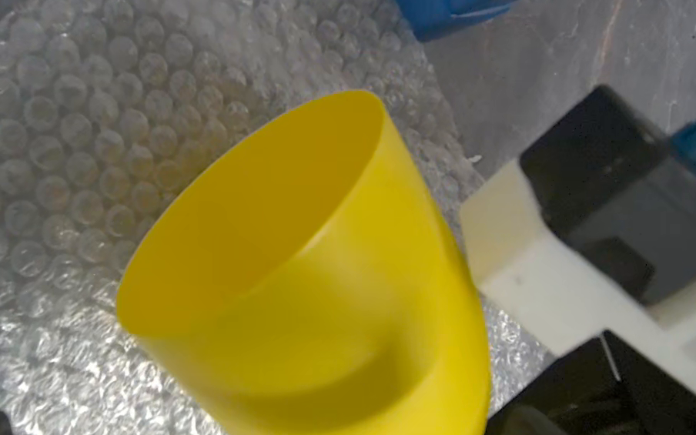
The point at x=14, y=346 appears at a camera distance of 5 in.
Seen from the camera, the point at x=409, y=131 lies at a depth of 9 in.
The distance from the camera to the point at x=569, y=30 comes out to 12 in.
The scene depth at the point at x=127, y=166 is 6 in.
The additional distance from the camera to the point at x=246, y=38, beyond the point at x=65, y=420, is 1 in.
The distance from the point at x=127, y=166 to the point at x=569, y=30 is 10 in.
